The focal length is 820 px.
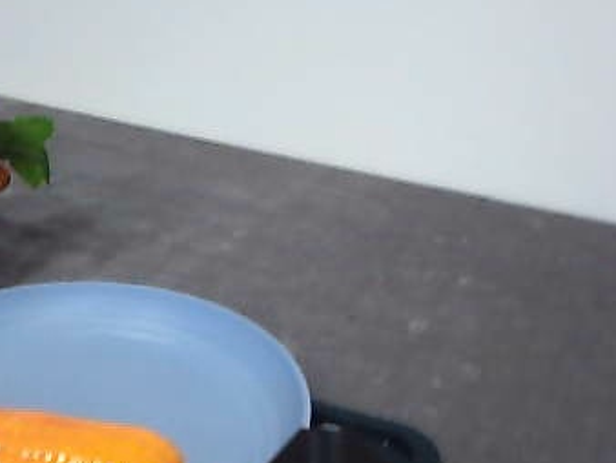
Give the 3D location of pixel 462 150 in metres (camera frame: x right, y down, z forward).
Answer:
(0.138, -0.073, 0.738)

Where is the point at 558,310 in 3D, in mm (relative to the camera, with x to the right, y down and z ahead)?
(166, 53, 543)

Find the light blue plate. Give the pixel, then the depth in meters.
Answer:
(108, 349), 0.419 meters

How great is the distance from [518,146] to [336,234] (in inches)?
8.06

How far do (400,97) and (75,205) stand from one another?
300 millimetres

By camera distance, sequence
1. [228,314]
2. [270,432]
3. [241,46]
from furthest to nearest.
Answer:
[241,46] > [228,314] > [270,432]

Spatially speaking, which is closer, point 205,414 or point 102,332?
point 205,414

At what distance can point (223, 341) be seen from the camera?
416mm

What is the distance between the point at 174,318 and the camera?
0.429 m

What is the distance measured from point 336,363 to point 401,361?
3.9 centimetres

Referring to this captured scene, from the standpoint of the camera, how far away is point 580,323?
52.8 centimetres

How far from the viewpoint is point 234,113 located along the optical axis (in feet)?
2.614

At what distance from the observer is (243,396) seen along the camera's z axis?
39.0 centimetres

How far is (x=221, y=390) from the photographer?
0.396m

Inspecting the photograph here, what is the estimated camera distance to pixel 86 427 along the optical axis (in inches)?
11.55

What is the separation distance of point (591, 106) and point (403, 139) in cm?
16.3

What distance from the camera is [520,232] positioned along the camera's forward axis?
670 mm

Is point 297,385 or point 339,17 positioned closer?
point 297,385
